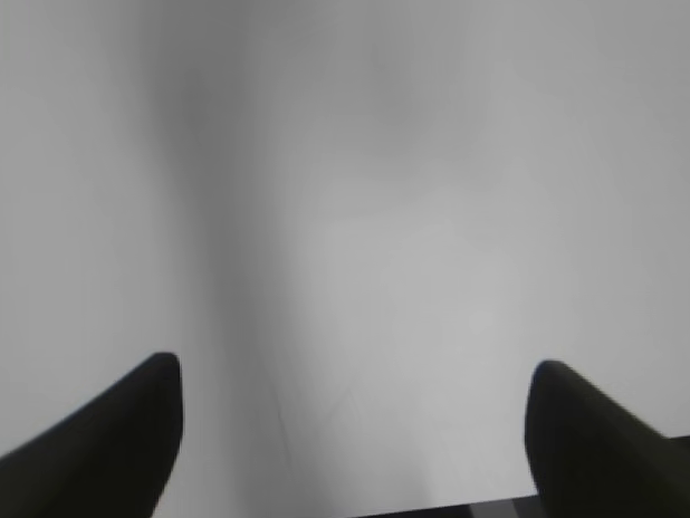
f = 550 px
Question: Compare the depth of the spot at [362, 431] and the spot at [499, 70]; which is closer to the camera? Tell me briefly.
Answer: The spot at [499, 70], I think.

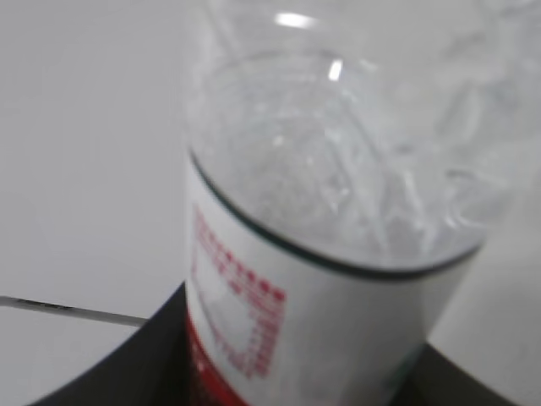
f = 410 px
Question: Compare the depth of the spot at [161, 365] and the spot at [517, 364]; which is closer to the camera? Tell me briefly.
Answer: The spot at [161, 365], I think.

